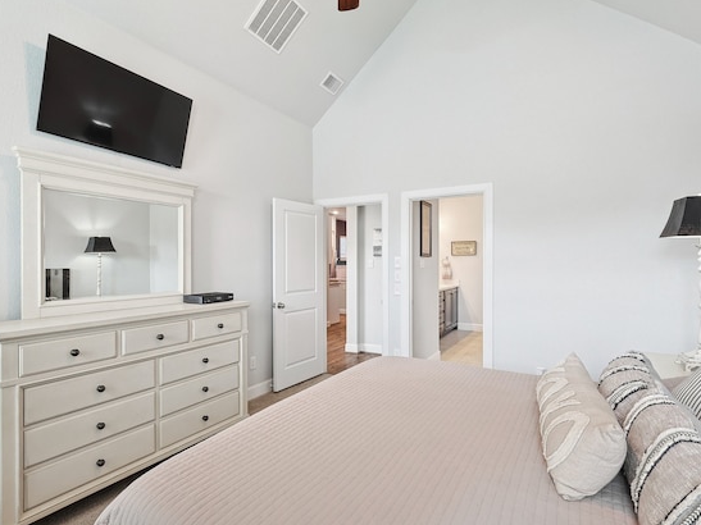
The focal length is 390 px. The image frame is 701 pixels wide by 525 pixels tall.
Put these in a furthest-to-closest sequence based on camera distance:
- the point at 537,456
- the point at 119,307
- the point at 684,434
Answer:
the point at 119,307 → the point at 537,456 → the point at 684,434

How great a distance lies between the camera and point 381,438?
1.30m

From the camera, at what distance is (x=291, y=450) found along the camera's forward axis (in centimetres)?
122

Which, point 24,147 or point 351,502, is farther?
point 24,147

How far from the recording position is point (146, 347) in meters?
2.30

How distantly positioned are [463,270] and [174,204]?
570 cm

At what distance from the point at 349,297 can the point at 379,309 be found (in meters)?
0.48

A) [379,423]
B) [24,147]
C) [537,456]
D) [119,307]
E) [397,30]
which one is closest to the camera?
[537,456]

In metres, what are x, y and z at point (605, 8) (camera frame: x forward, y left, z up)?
(3.15, -2.07, 2.06)

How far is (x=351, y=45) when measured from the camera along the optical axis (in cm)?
382

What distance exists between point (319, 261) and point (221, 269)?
3.98 feet

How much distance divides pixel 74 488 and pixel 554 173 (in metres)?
3.92

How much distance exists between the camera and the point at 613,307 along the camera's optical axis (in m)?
3.12

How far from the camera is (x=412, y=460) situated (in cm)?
116

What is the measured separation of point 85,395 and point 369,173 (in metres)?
3.15

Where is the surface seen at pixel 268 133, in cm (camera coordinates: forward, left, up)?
(387, 82, 128)

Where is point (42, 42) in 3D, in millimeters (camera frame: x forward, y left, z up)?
(2230, 1755, 1254)

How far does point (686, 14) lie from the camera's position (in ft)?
8.70

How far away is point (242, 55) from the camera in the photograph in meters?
3.23

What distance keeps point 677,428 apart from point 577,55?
337 centimetres

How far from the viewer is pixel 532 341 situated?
340 centimetres

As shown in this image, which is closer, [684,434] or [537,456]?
[684,434]

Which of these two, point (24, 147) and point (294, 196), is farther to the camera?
point (294, 196)
